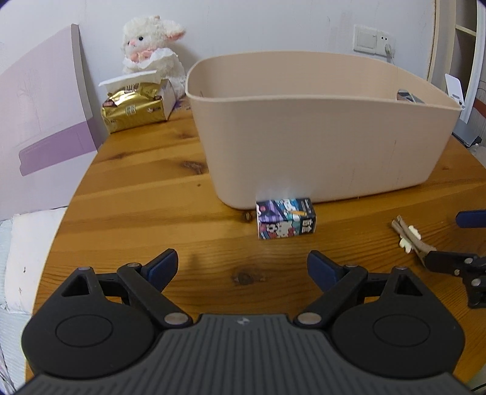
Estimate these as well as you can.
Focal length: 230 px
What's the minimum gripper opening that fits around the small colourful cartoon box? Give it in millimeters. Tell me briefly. My estimate is 34 mm.
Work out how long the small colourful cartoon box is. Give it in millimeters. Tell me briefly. My estimate is 50 mm.
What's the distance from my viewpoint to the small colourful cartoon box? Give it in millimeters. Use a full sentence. The camera is 188 mm from the small colourful cartoon box.
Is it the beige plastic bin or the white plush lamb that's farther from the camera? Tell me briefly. The white plush lamb is the more distant one.
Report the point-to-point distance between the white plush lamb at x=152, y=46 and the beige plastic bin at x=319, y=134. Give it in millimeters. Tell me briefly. It comes to 455 mm.
